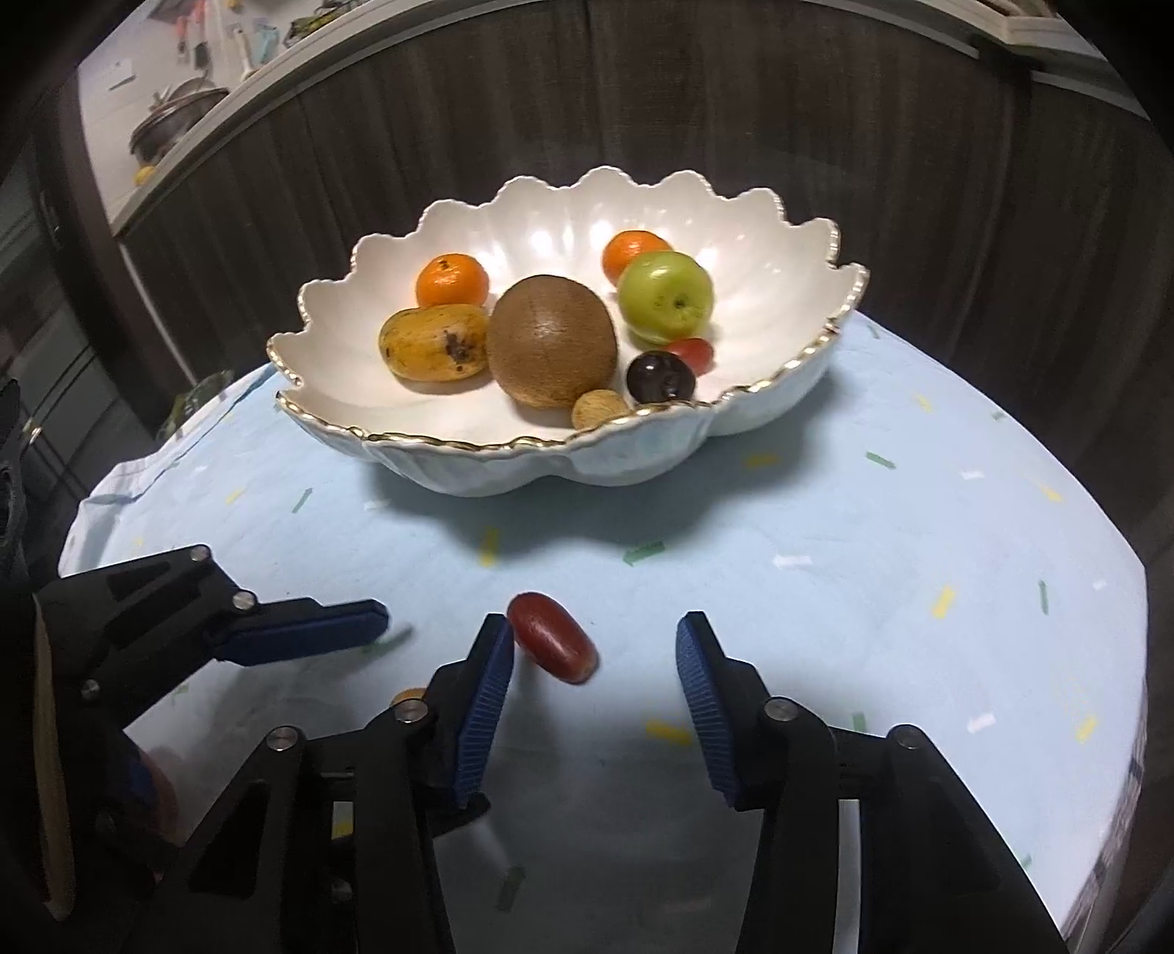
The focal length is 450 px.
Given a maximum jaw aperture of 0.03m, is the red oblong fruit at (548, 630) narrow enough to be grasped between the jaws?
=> yes
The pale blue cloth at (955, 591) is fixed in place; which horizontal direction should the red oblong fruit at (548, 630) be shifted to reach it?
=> right
